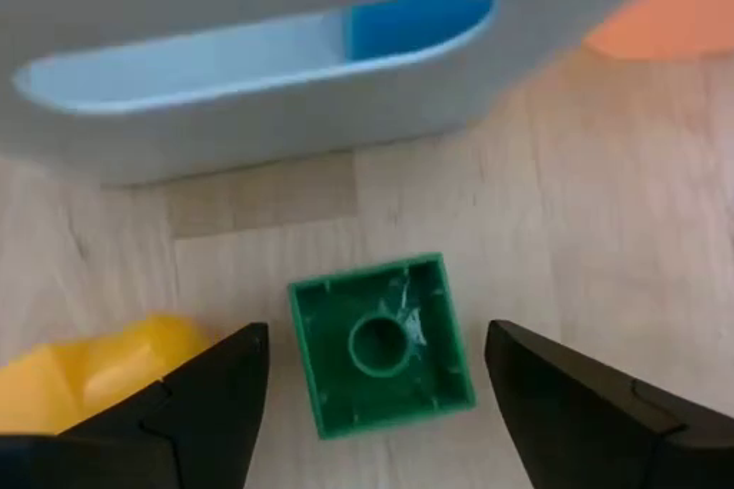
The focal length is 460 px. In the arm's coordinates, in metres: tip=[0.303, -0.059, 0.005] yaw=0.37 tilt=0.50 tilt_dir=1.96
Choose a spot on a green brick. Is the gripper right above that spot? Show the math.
Green brick: at (379, 343)
Going straight down, the gripper lands at: (376, 340)
Offset right in the picture ≈ 0.001 m
Offset up in the picture ≈ 0.000 m
Picture right, in the arm's axes = (cos(yaw), sin(yaw)) = (cos(0.37), sin(0.37)) = (0.932, 0.362)
Picture up, in the arm's axes = (-sin(yaw), cos(yaw)) = (-0.362, 0.932)
Move = offset right × picture right + offset up × picture up = 0.001 × (0.932, 0.362) + 0.000 × (-0.362, 0.932) = (0.001, 0.000) m
New position = tip + move = (0.303, -0.059) + (0.001, 0.000) = (0.304, -0.059) m
Length of the move = √(0.001² + 0.000²) = 0.001 m
Lined up (within 0.02 m)? 0.001 < 0.02, so yes
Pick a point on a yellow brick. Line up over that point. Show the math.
Yellow brick: at (57, 379)
Going straight down, the gripper lands at: (376, 340)
Offset right in the picture ≈ -0.056 m
Offset up in the picture ≈ -0.006 m
Picture right, in the arm's axes = (cos(yaw), sin(yaw)) = (cos(0.37), sin(0.37)) = (0.932, 0.362)
Picture up, in the arm's axes = (-sin(yaw), cos(yaw)) = (-0.362, 0.932)
Move = offset right × picture right + offset up × picture up = -0.056 × (0.932, 0.362) + (-0.006) × (-0.362, 0.932) = (-0.050, -0.026) m
New position = tip + move = (0.303, -0.059) + (-0.050, -0.026) = (0.253, -0.085) m
Length of the move = √((-0.050)² + (-0.026)²) = 0.056 m
Lined up to begin with (within 0.02 m)? 0.056 ≥ 0.02, so no
